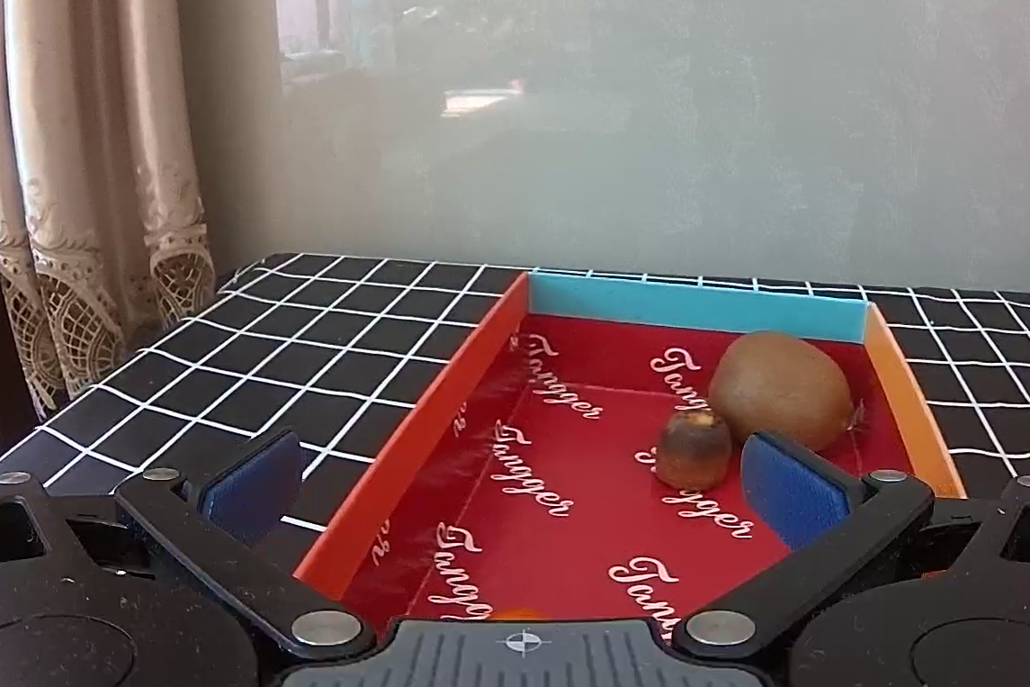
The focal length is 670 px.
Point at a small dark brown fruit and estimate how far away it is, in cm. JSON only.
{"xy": [694, 447], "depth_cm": 24.9}
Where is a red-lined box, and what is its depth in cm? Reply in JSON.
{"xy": [426, 443], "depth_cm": 21.8}
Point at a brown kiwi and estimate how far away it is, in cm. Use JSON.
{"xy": [782, 389], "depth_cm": 25.6}
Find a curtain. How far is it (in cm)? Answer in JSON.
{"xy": [94, 56], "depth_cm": 47.9}
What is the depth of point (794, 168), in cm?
47.4
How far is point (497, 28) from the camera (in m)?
0.496
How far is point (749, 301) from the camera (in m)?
0.300
